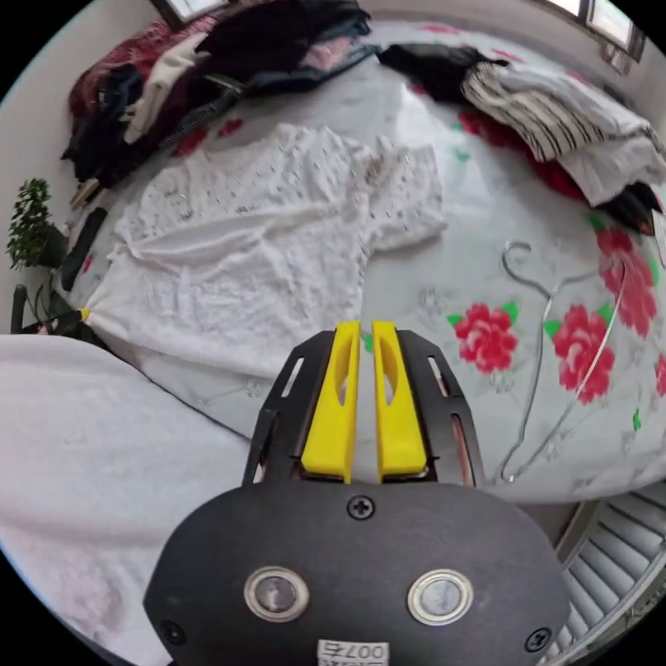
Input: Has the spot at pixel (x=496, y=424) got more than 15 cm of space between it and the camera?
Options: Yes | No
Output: Yes
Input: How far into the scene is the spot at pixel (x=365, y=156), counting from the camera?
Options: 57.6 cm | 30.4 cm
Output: 30.4 cm
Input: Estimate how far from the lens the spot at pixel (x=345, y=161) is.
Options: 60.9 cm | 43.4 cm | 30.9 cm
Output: 30.9 cm
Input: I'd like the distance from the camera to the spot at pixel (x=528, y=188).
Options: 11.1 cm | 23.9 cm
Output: 23.9 cm
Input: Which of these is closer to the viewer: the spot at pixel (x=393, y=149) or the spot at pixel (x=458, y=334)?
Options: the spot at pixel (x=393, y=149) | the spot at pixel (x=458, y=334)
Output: the spot at pixel (x=458, y=334)
